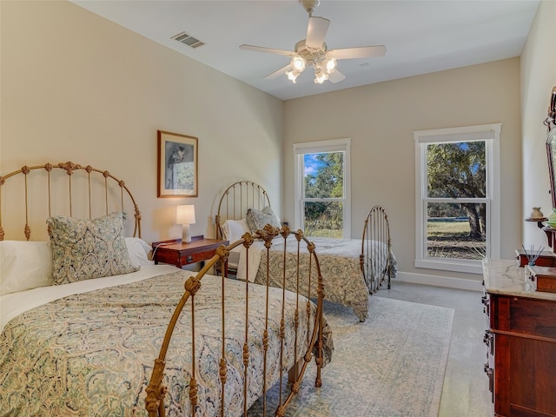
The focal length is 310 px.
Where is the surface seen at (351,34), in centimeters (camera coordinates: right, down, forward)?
(78, -186, 335)

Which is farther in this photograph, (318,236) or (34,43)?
(318,236)

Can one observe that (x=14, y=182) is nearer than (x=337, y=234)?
Yes

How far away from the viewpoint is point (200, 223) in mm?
4148

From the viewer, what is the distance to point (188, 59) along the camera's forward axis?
12.8 feet

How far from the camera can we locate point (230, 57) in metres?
3.93

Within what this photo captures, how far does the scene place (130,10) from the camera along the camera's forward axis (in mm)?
2932

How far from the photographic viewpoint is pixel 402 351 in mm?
2652

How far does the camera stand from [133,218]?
331 cm

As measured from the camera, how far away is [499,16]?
121 inches

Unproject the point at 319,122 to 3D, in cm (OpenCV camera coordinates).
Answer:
(72, -150, 545)

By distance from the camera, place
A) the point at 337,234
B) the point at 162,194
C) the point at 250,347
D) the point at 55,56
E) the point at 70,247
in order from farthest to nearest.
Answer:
the point at 337,234
the point at 162,194
the point at 55,56
the point at 70,247
the point at 250,347

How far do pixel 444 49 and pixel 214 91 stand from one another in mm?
2938

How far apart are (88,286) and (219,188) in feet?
8.11

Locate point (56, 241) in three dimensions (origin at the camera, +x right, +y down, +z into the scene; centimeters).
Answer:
(-157, 24, 222)

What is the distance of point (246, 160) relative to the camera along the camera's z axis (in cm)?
491

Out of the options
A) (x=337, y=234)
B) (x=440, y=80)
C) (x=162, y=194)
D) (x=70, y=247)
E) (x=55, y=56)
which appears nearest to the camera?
(x=70, y=247)

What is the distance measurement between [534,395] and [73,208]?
139 inches

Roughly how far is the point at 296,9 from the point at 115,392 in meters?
3.15

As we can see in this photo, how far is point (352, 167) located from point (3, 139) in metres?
4.32

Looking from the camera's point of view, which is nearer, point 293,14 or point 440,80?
point 293,14

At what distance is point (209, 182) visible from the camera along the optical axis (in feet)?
14.0

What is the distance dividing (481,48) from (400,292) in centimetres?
319
